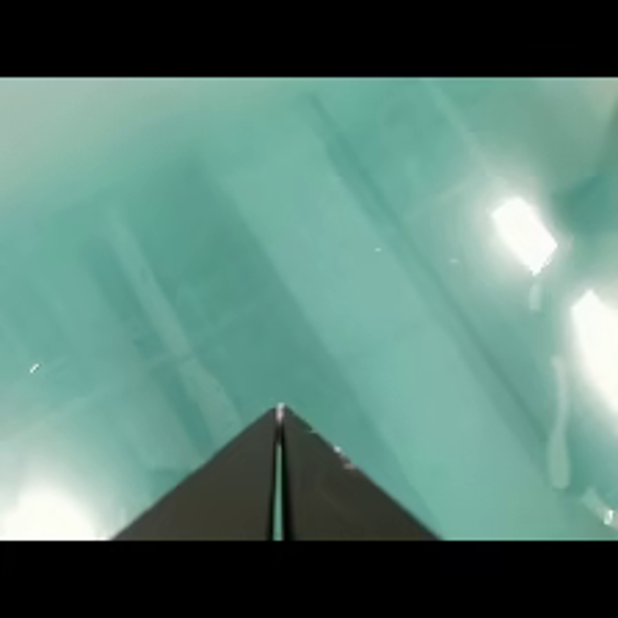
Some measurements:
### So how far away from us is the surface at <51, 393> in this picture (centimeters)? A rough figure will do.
About 47 centimeters.

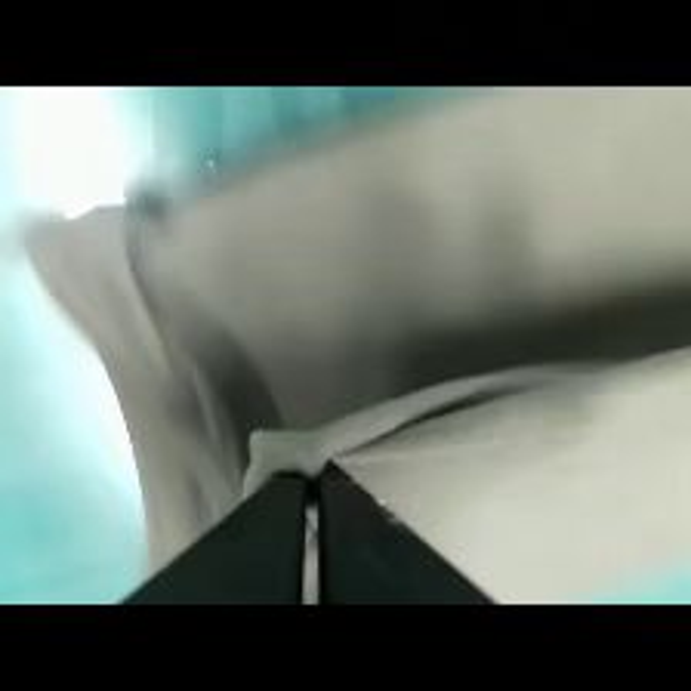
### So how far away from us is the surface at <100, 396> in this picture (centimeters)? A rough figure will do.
About 23 centimeters.

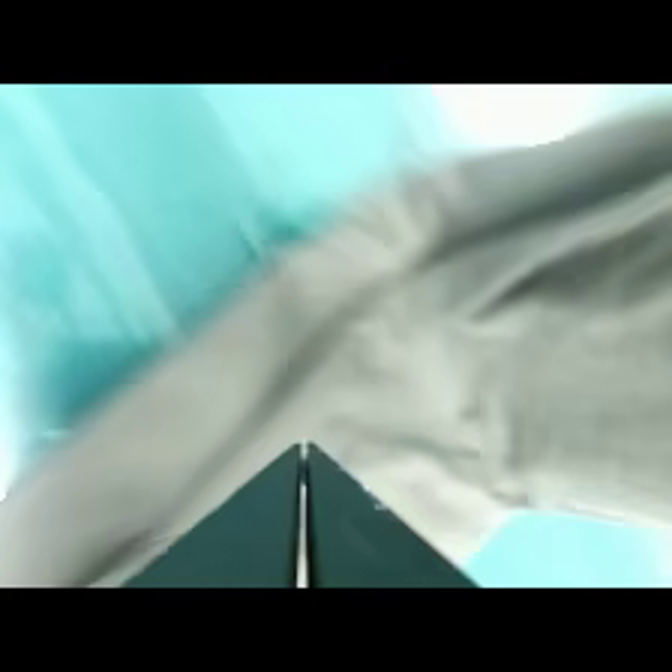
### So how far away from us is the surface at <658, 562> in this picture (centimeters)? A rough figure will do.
About 35 centimeters.

